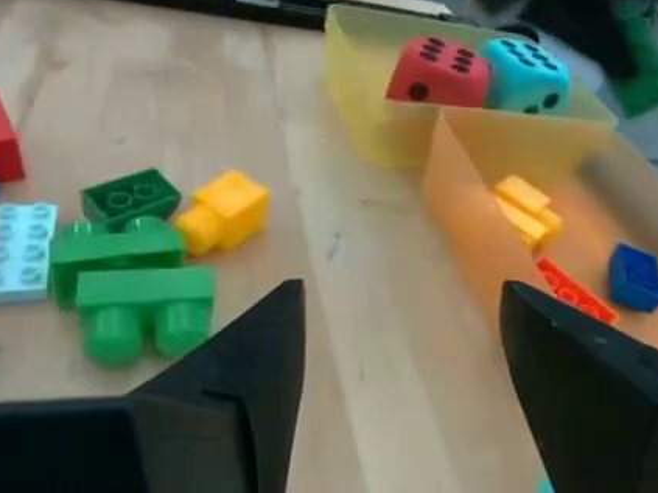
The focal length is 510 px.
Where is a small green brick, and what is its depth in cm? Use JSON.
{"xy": [134, 196], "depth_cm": 30.2}
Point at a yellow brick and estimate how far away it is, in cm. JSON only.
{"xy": [515, 190], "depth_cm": 39.3}
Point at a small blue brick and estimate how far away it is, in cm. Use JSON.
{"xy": [635, 272], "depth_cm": 37.6}
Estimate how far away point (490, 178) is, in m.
0.45
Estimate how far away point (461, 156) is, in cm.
35.3
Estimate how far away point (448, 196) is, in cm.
37.4
